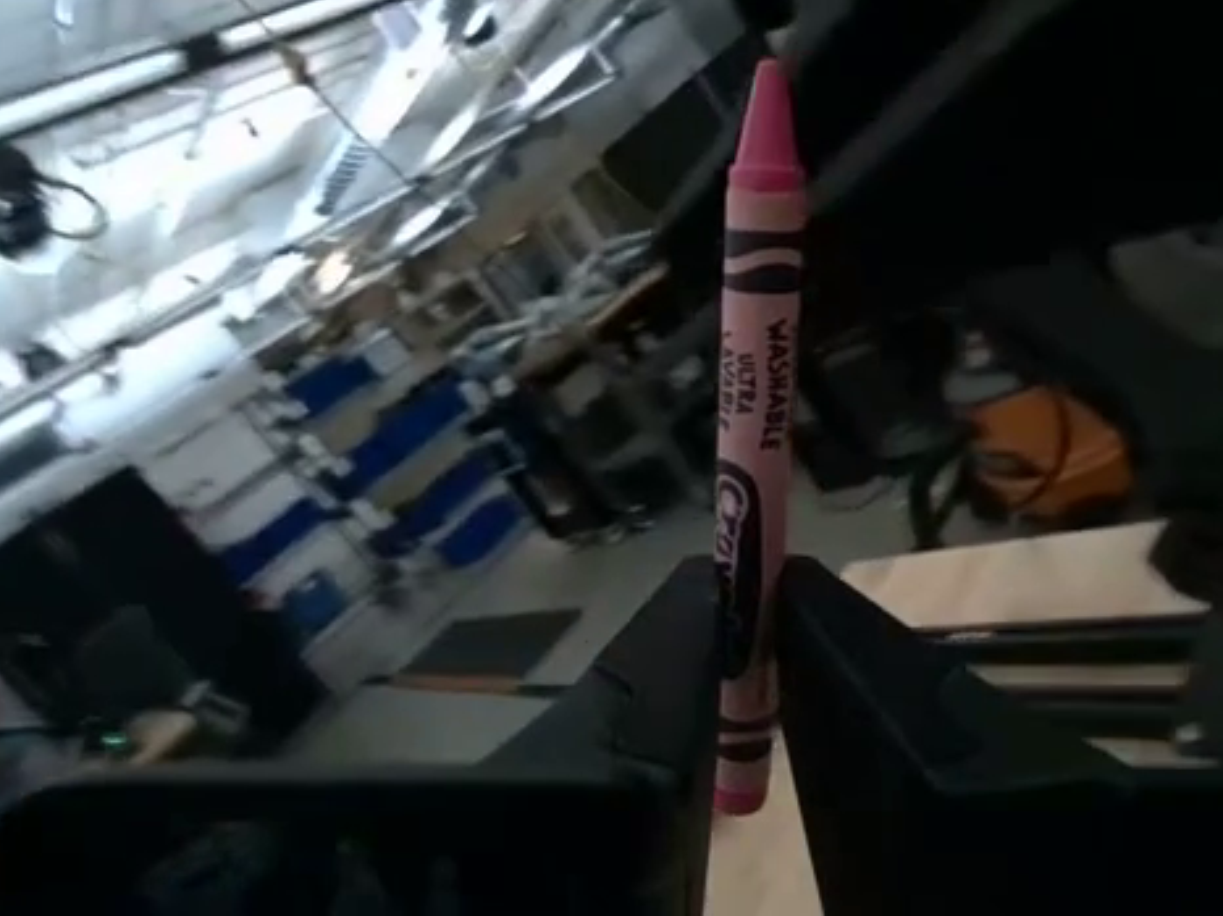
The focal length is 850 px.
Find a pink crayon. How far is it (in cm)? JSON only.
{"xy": [751, 342], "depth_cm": 9.3}
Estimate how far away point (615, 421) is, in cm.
418.4
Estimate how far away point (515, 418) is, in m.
4.331
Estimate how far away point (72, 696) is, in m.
3.655
